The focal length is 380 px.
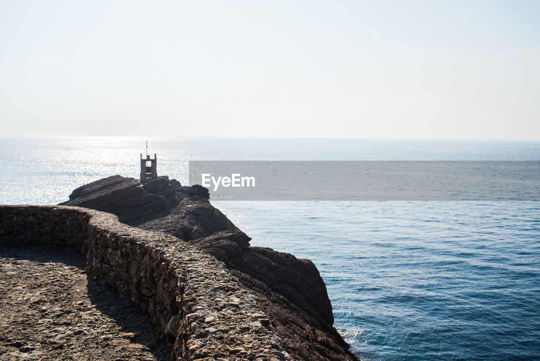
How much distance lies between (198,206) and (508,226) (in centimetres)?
5460

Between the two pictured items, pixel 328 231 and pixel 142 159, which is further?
pixel 328 231

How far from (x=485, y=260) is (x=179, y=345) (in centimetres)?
4642

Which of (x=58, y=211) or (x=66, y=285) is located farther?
(x=58, y=211)

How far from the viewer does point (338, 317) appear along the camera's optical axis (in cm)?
2877

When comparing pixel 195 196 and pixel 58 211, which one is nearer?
pixel 58 211

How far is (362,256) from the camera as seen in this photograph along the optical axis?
149 ft

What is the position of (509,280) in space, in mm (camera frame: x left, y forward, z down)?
(-23127, 36438, 9662)

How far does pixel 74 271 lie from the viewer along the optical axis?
10.4 m

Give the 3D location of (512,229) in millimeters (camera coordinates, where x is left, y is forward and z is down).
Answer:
(-38129, 59344, 7652)

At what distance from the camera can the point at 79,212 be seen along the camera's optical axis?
12.5 metres

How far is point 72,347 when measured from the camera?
642 centimetres

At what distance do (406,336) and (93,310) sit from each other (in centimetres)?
2390

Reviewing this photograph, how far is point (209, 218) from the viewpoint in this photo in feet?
100

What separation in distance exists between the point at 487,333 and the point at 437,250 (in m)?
22.6

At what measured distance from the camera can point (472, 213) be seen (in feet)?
246

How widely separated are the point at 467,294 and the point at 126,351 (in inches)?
1351

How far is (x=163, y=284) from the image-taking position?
22.7 ft

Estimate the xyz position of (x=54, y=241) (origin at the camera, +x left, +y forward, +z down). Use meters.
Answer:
(7.37, 12.90, 2.08)

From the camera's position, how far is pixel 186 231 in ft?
82.9

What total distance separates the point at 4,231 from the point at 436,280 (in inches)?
1417

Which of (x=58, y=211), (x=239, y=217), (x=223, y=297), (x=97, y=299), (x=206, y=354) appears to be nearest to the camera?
(x=206, y=354)

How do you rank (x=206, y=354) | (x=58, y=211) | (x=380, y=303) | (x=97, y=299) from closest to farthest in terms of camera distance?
(x=206, y=354)
(x=97, y=299)
(x=58, y=211)
(x=380, y=303)
